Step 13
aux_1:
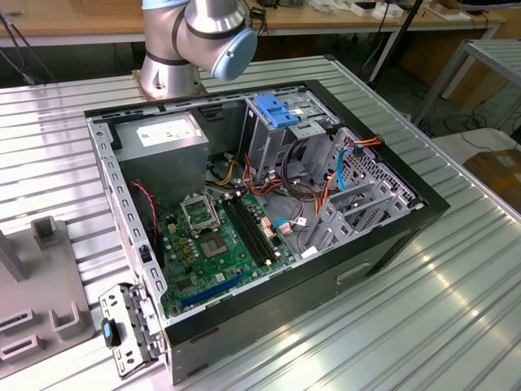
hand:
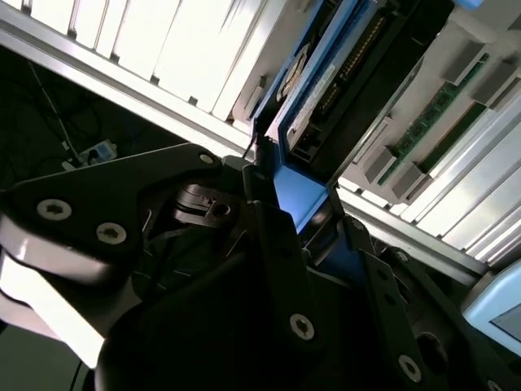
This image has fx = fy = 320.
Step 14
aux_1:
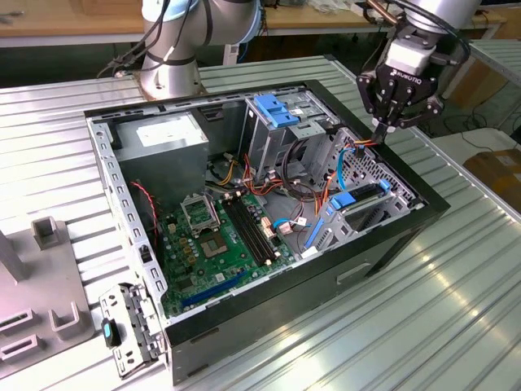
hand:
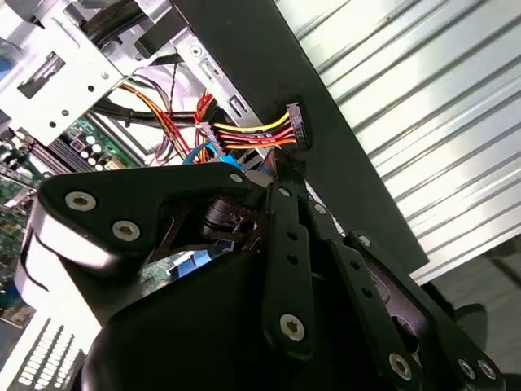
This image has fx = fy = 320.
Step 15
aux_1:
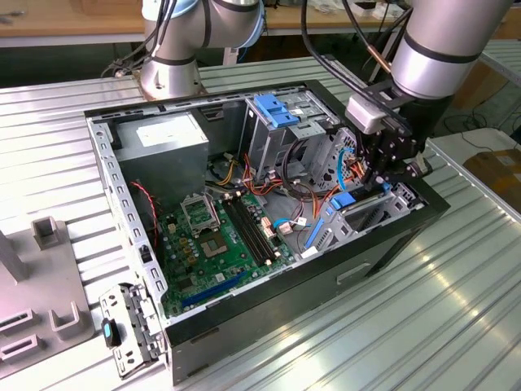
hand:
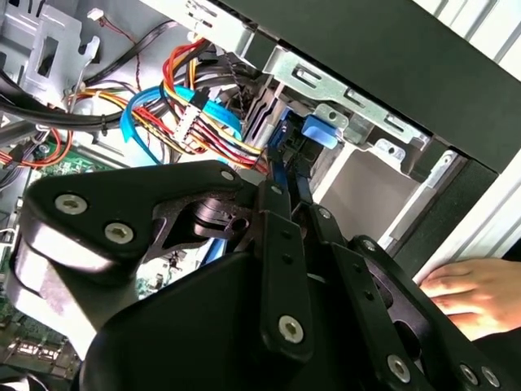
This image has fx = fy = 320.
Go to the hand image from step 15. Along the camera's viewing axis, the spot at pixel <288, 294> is 7.3cm out.
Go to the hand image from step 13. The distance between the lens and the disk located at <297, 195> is 13.4cm.
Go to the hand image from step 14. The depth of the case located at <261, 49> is 15.2cm.
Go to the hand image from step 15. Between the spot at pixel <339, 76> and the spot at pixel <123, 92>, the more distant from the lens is the spot at pixel <123, 92>.
